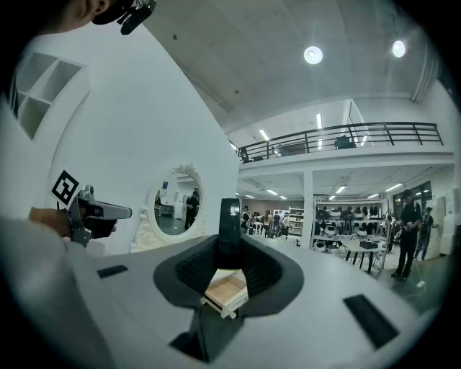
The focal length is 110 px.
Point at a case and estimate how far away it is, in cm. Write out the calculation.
Position in the image: (229, 218)
Opposite edges: (229, 198), (229, 254)
Size in pixels = 254 - 198 = 56 px
Real size ≈ 5.6 cm
Distance from the camera = focal length * real size / size in pixels = 110 * 5.6 / 56 = 11.0 cm
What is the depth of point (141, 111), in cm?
61.9
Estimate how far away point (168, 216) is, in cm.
87.4
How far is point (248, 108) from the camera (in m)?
3.97
